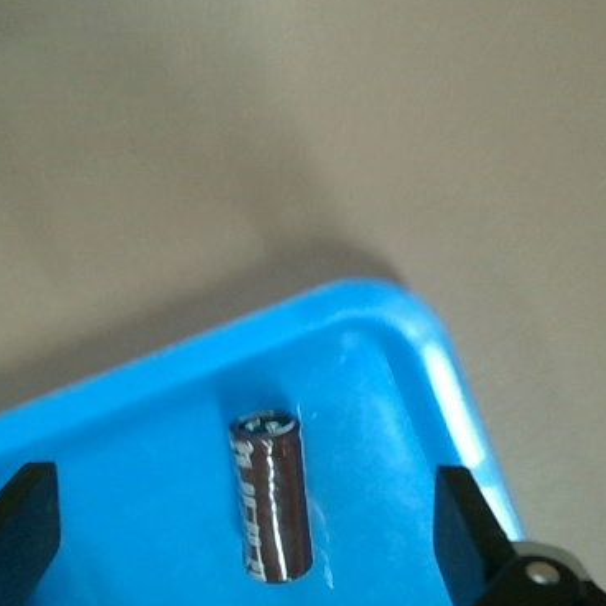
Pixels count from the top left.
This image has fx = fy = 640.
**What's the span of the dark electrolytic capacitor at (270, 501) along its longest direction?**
Around 65 millimeters long.

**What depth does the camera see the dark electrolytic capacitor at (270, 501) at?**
Approximately 243 millimeters.

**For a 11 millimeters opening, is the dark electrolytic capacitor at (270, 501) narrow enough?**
No

